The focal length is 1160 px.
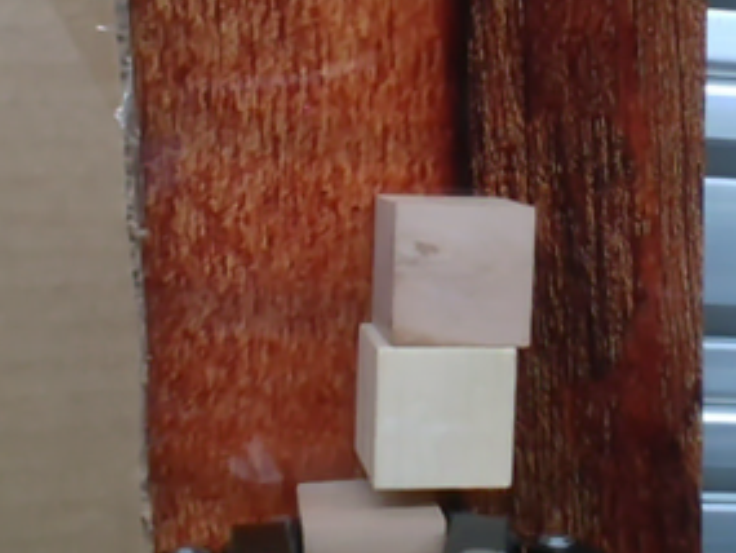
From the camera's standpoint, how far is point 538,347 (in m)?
0.28

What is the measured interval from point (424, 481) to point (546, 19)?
0.11 m

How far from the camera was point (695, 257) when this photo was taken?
0.28m

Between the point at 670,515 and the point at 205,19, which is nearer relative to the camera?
the point at 205,19

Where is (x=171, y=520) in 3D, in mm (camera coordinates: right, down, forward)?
(-45, 55, 269)

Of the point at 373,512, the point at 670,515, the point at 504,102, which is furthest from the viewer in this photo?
the point at 670,515

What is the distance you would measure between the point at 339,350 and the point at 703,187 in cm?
9.6

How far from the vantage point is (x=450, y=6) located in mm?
263

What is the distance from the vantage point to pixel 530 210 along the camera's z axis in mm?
242

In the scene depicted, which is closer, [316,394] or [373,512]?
[373,512]

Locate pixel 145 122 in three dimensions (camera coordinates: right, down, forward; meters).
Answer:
(-0.049, -0.034, 0.258)

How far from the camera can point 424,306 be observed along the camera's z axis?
0.24 meters

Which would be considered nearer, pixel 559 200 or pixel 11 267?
pixel 11 267

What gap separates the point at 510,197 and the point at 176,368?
8.6 cm

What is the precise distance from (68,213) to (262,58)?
54 mm

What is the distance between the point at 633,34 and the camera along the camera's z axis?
0.885 feet

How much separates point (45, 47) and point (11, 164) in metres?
0.03

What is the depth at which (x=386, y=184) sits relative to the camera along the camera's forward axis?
10.52 inches

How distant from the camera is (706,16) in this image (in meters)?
0.27

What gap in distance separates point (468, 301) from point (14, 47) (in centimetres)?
10.9

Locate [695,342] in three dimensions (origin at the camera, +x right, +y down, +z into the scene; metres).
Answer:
(0.080, 0.016, 0.283)

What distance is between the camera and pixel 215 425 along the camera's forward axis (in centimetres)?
26.9

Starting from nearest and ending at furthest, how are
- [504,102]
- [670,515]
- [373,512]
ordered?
[373,512] → [504,102] → [670,515]
